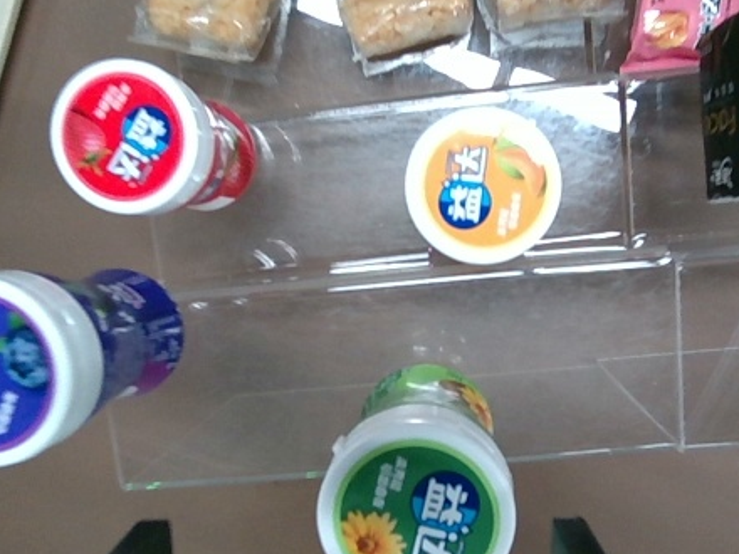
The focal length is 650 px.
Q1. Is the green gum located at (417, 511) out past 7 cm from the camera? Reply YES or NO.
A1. YES.

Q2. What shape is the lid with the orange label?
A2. The lid is round.

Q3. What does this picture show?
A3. Four white-lidded containers with red, orange, blue-purple and green labels sit in and around clear plastic compartments on a brown surface, with wrapped snacks along the top edge.

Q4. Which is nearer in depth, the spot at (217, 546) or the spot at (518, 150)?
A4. spot at (518, 150)

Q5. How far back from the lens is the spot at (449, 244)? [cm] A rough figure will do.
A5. 23

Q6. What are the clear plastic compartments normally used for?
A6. Holding and sorting small items

